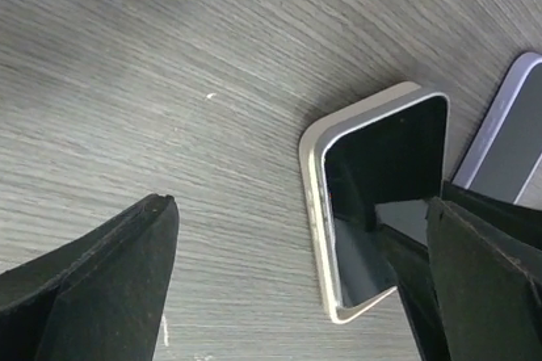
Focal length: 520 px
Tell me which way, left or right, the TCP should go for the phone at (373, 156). Right.
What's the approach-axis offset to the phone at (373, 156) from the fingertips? ~7 centimetres.
